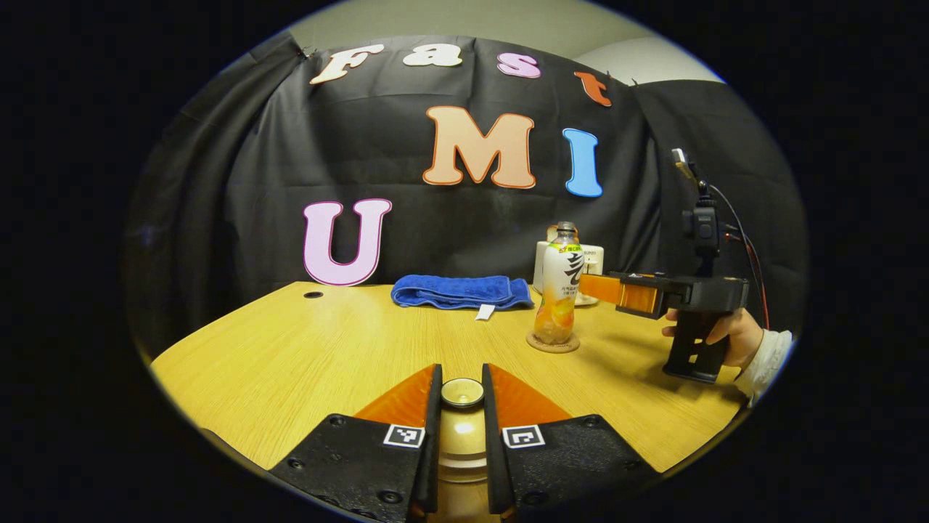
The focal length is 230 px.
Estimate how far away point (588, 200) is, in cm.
65.6
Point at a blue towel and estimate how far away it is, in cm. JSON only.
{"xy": [450, 293], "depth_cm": 52.6}
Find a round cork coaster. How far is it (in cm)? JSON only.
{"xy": [572, 343], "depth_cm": 30.2}
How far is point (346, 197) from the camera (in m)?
0.606
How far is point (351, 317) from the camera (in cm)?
39.4
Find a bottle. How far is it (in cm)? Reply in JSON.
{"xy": [562, 260], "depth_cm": 28.4}
